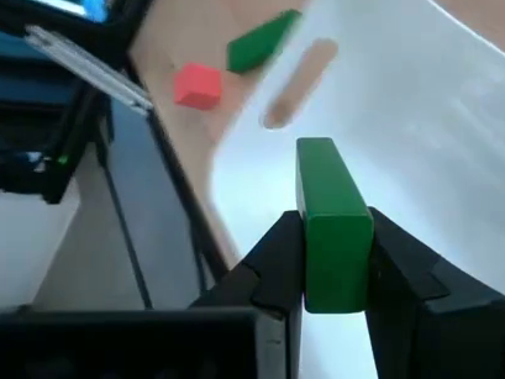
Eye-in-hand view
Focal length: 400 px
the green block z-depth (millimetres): 85
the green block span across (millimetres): 15
